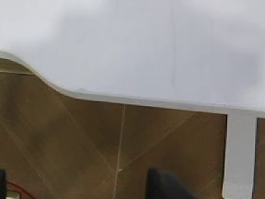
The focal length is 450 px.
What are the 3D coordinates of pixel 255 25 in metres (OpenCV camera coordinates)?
(0.083, -0.051, 0.324)

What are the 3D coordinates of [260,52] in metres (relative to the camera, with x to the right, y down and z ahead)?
(0.086, -0.031, 0.320)

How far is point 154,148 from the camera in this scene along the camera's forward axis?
3.627 ft

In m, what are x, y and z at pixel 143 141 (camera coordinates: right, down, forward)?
(0.025, 0.102, 1.110)

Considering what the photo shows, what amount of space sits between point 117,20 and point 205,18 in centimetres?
6.1

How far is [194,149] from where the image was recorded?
1104 millimetres

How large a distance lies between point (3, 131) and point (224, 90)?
88.5 centimetres

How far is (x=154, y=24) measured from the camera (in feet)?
1.056

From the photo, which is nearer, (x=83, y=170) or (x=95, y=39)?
(x=95, y=39)

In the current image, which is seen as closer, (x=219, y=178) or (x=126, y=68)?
(x=126, y=68)

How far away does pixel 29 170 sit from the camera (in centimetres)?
108.3

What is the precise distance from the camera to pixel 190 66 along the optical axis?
1.038ft

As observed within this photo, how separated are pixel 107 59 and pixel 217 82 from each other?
3.00 inches

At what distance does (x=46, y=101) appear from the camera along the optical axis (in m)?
1.130

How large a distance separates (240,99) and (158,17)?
7.9cm

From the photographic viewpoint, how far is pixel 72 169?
1.087 metres

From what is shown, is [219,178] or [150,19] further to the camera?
[219,178]

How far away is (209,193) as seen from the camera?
1.071 m

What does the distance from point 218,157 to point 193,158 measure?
0.187 ft

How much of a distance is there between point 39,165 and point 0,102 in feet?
0.629

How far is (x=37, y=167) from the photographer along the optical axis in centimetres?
108.6
